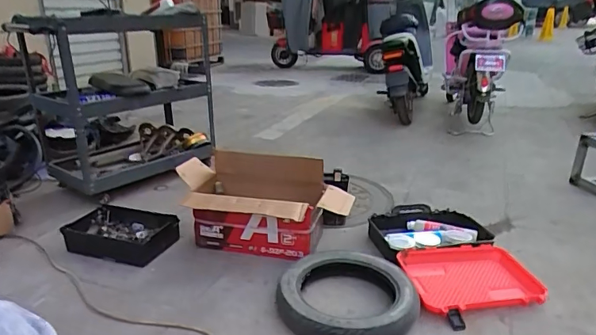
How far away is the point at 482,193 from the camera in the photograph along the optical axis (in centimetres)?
181.2

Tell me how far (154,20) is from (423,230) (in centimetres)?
126.6

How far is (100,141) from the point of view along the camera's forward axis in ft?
7.436

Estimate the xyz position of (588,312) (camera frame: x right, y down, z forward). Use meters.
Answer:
(0.756, 0.379, 1.187)

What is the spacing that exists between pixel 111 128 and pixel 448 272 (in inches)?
79.88

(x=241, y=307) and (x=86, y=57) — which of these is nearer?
(x=241, y=307)

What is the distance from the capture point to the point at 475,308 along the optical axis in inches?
46.47

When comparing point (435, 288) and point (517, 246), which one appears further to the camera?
point (517, 246)

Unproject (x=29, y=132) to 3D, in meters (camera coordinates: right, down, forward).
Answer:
(-1.183, -0.152, 1.997)

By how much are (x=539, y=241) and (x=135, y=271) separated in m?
1.321

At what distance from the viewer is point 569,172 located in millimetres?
2075

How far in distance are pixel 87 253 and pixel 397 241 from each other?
97.8 centimetres

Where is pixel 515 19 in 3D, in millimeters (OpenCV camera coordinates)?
(1185, -805, 2549)

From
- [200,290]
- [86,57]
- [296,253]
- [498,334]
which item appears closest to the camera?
[498,334]

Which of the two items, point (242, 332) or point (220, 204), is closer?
point (242, 332)

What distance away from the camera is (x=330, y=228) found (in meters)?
1.630

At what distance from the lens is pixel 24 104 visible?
2.101 m

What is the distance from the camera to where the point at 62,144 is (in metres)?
2.002

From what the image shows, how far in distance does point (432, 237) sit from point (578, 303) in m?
0.423

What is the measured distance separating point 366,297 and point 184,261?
22.01 inches

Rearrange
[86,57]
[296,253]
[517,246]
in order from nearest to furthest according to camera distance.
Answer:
[296,253] < [517,246] < [86,57]

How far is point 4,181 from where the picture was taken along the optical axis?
1.767m

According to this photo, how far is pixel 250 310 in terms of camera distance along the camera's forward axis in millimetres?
1172
